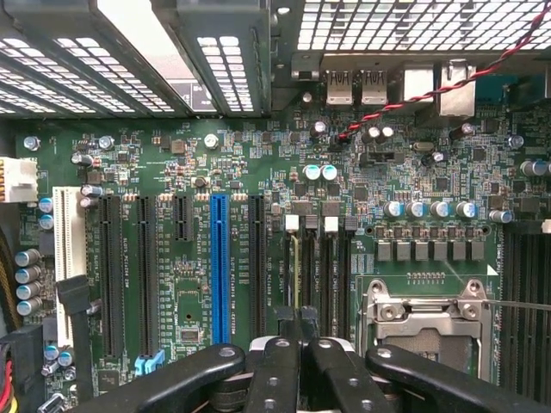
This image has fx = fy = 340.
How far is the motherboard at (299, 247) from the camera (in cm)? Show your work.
Real size ~ 26.8 cm
Edges: (41, 260), (503, 237)
Size in pixels = sqrt((503 - 41)**2 + (260 - 237)**2) = 463 px
Depth = focal length * real size / size in pixels = 340 * 26.8 / 463 = 19.7 cm
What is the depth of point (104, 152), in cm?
19.2
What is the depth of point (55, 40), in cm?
9.5
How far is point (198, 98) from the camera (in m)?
0.174
